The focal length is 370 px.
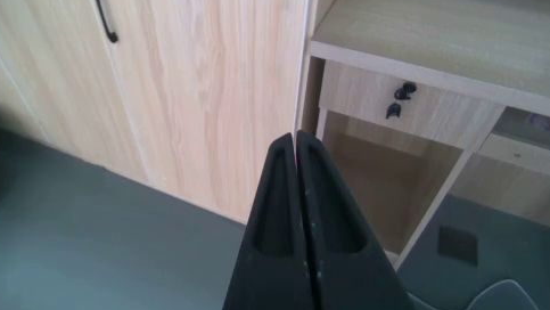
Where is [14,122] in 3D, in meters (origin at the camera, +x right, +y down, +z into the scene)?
(-0.883, -0.110, 1.198)

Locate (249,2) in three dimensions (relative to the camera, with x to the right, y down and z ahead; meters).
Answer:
(-0.042, -0.249, 0.606)

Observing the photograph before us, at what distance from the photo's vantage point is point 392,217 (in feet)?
3.565

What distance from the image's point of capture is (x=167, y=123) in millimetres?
890

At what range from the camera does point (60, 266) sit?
1.026 m

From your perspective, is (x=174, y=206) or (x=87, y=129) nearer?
(x=87, y=129)

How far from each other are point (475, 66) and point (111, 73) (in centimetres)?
73.9

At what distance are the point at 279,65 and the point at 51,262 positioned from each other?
88.5 centimetres

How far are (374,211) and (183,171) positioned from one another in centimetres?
56.0

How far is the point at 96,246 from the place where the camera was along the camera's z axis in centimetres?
106.9

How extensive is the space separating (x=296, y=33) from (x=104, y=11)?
1.303ft

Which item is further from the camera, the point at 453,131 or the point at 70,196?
the point at 70,196

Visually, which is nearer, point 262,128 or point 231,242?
point 262,128

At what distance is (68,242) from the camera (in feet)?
3.517

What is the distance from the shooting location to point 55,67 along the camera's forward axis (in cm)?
89.9

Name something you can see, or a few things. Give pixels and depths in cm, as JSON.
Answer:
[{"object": "cupboard doors", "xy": [223, 64], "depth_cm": 70.8}, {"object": "grey floor", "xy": [64, 247], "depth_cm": 106.1}]

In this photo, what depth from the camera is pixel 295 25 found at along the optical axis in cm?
60.9

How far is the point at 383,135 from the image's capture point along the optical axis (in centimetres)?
120.3
